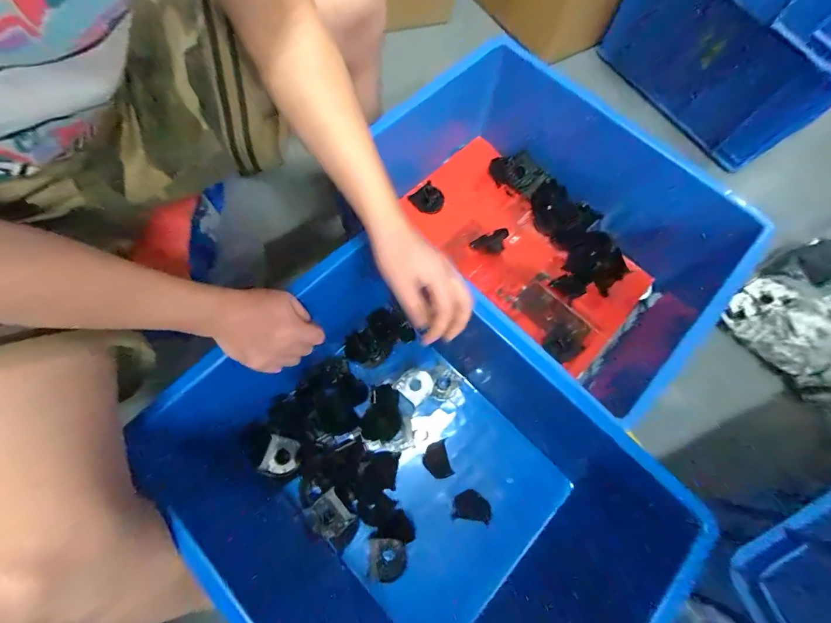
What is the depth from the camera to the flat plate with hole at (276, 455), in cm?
60.2
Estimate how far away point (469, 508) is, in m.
0.622
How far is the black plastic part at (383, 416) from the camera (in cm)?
65.7
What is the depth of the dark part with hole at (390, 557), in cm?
58.0
